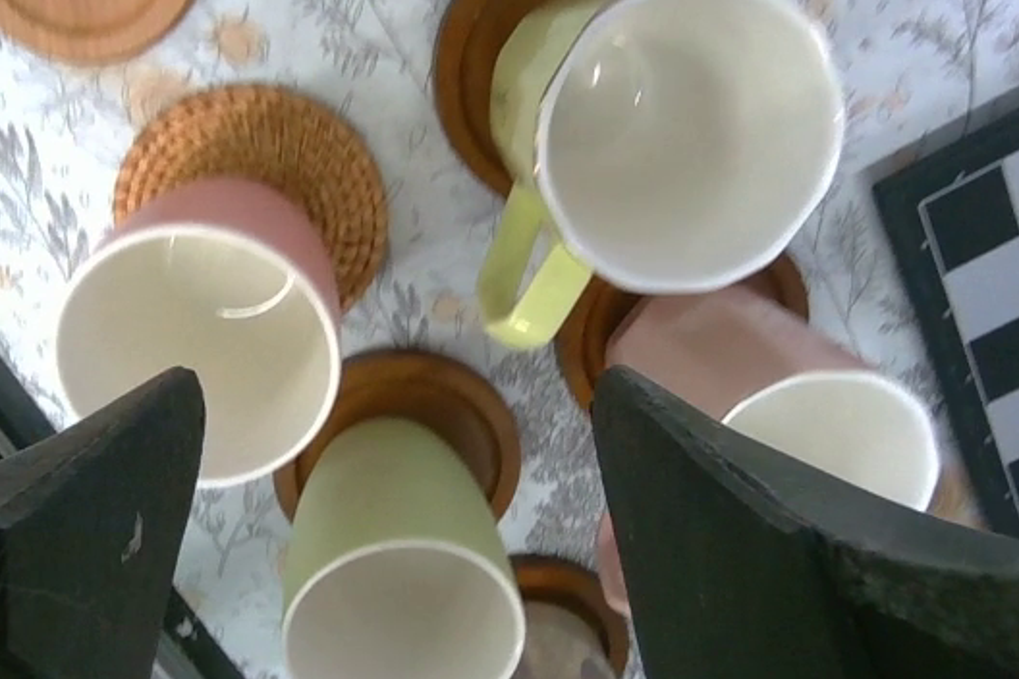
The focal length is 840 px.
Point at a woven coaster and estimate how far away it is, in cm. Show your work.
Pixel: (259, 134)
Endpoints: (141, 134), (387, 224)
Apparent size = sqrt((387 - 141)^2 + (224 - 134)^2) = 262 px
Physical size: about 10.1 cm
Distance = focal length * physical size / apparent size = 840 * 10.1 / 262 = 32.4 cm
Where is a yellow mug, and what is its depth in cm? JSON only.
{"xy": [662, 81], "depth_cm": 28.9}
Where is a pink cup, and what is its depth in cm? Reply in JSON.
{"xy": [203, 290], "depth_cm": 32.2}
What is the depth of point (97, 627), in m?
0.099
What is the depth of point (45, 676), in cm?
8.5
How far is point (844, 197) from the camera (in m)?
0.354
